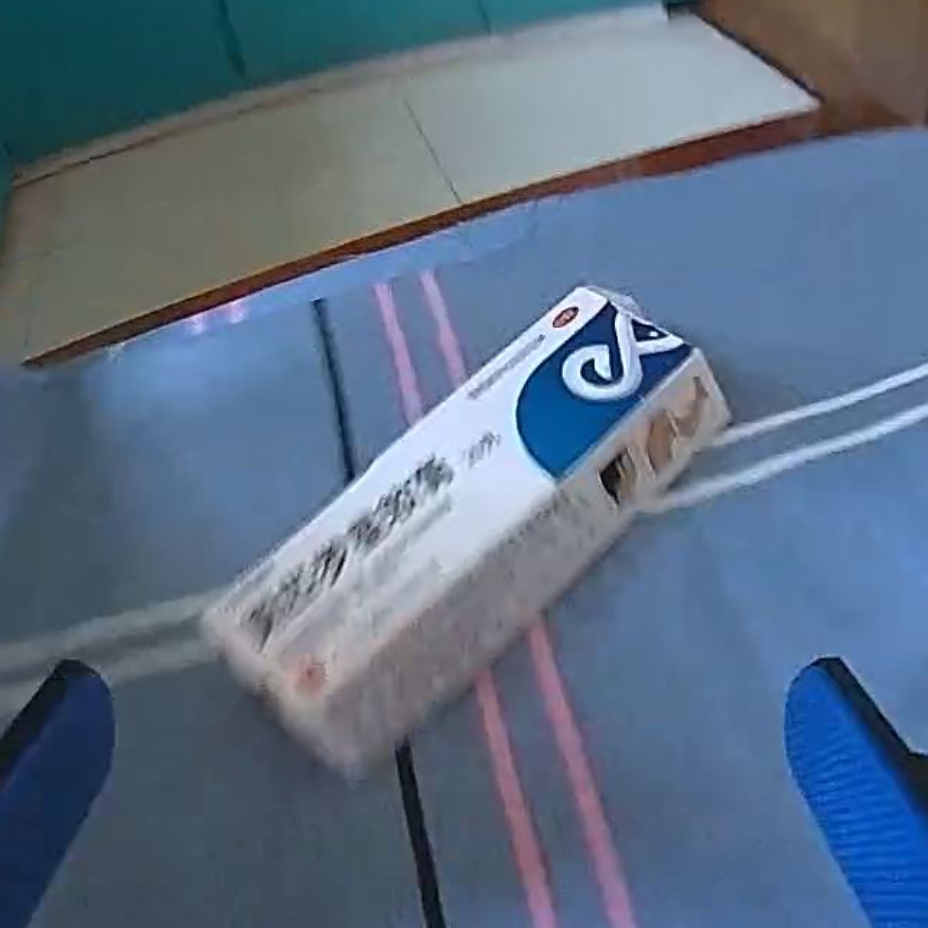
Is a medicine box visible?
yes
